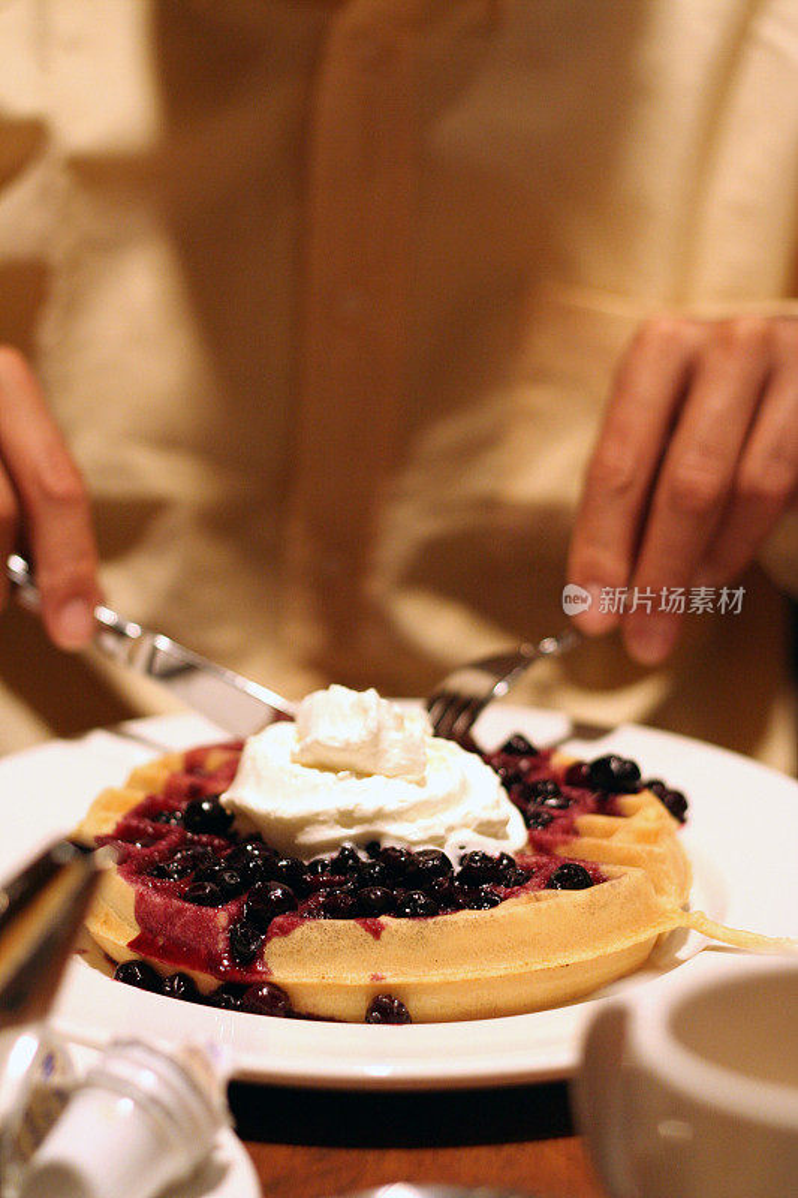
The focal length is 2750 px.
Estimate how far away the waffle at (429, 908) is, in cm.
65.1
